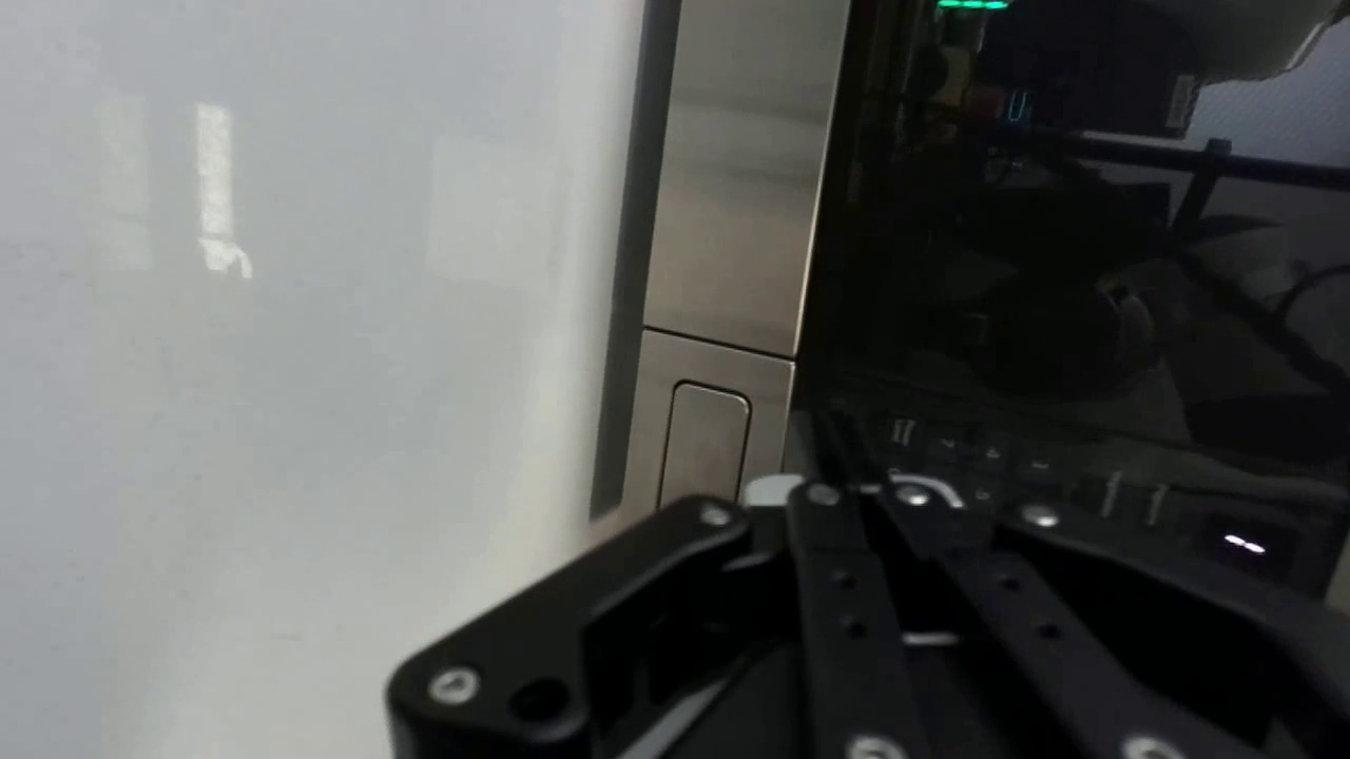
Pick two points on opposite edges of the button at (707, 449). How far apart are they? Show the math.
True size ~ 3.0 cm
Opposite edges: (666, 443), (743, 455)
Apparent size = sqrt((743 - 666)**2 + (455 - 443)**2) = 78 px
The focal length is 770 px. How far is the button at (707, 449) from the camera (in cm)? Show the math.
Depth = focal length * true size / apparent size = 770 * 3.0 / 78 = 29.6 cm
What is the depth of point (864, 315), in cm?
26.9
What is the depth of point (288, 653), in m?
0.18
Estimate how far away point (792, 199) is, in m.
0.27
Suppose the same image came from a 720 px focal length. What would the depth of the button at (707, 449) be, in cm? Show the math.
Depth = focal length * true size / apparent size = 720 * 3.0 / 78 = 27.7 cm
